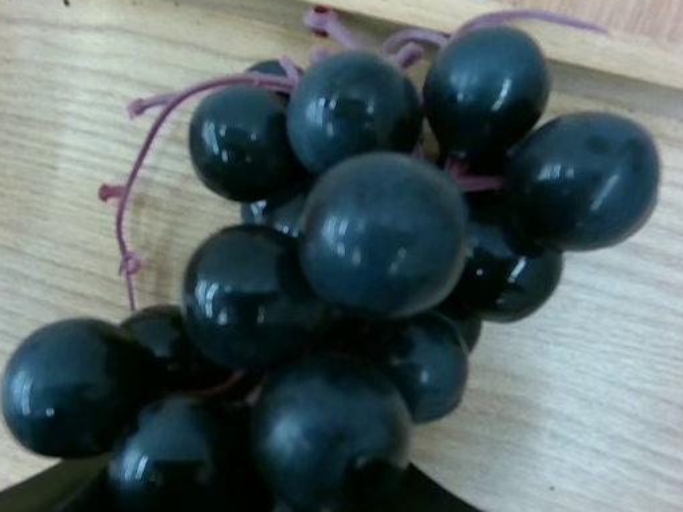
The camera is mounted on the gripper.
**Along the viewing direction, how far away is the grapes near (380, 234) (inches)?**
2.5 inches

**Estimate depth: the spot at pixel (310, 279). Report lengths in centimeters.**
7.1 centimeters

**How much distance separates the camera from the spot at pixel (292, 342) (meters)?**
0.073 meters

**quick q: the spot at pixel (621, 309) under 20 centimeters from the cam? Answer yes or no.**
Yes

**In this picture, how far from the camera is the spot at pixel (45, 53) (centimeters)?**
12.5 centimeters

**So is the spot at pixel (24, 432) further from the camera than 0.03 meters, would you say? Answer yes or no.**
Yes

